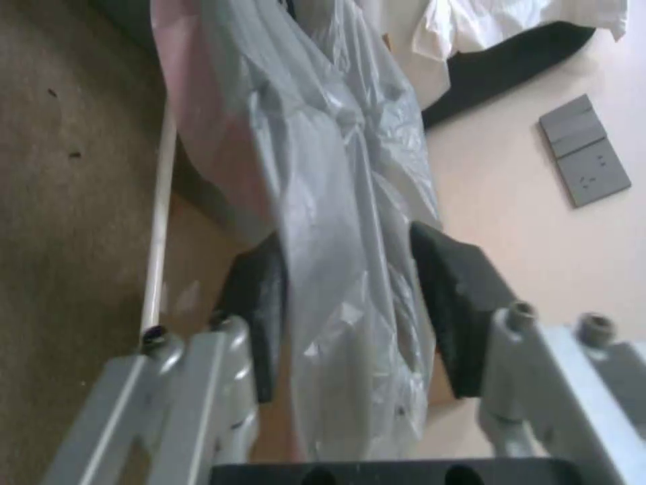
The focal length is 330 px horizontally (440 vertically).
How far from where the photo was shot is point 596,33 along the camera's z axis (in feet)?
2.27

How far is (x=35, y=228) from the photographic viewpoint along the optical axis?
1.433 ft

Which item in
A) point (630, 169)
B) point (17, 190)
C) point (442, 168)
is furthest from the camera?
point (442, 168)

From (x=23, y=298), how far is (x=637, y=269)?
0.93 m

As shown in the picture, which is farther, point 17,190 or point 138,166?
point 138,166

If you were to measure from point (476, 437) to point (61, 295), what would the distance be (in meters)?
0.70

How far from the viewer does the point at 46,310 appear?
426 millimetres

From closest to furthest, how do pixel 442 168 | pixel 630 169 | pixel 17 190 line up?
1. pixel 17 190
2. pixel 630 169
3. pixel 442 168

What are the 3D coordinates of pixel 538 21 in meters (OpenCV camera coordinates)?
(0.430, -0.327, 0.645)

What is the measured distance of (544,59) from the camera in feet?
2.33

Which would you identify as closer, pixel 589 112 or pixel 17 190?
pixel 17 190

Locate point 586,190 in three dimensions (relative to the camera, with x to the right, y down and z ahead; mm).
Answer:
(511, -72, 625)

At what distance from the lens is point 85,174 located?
1.678 feet

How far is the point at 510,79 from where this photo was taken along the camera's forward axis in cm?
73.5

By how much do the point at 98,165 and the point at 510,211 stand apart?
0.78 metres

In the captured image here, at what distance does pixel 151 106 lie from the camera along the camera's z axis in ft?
2.13

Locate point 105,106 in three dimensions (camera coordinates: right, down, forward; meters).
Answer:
(-0.382, -0.177, 0.568)

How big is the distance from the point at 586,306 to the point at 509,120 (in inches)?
13.23

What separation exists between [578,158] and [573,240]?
129 millimetres

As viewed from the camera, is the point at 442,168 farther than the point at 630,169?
Yes

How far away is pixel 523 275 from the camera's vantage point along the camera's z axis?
2.089ft

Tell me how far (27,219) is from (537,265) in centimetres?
83.9

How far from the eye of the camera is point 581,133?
0.65 metres
